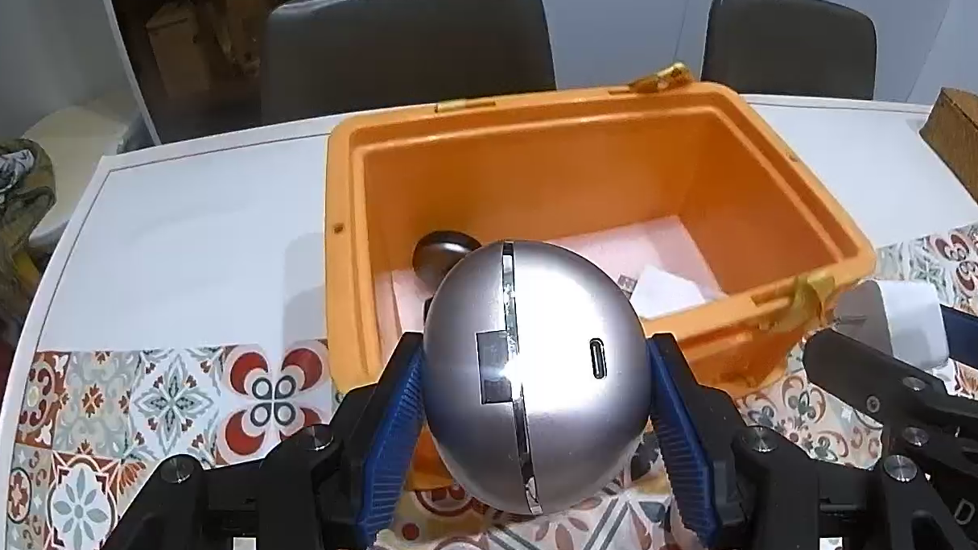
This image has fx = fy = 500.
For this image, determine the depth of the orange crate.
11.2 inches
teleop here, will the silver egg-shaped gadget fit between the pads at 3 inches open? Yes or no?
yes
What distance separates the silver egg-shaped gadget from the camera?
3.7 inches
